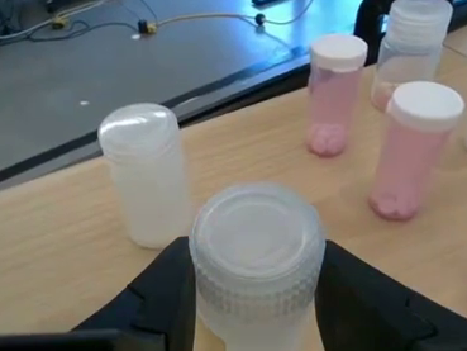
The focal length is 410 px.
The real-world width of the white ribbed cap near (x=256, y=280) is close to 2.9 cm.
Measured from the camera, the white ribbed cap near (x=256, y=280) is 8.5 cm away.
